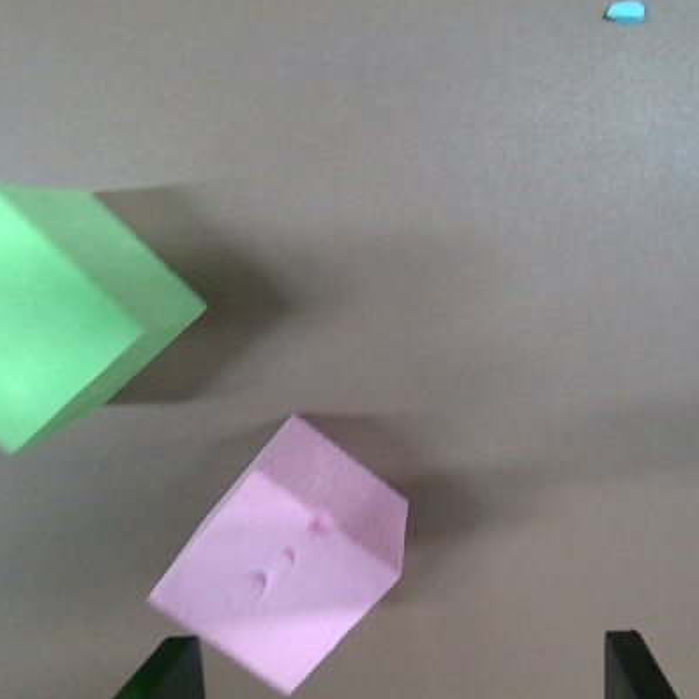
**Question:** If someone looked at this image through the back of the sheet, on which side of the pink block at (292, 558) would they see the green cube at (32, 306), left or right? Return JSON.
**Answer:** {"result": "right"}

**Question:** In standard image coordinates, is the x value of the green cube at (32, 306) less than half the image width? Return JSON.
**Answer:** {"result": "yes"}

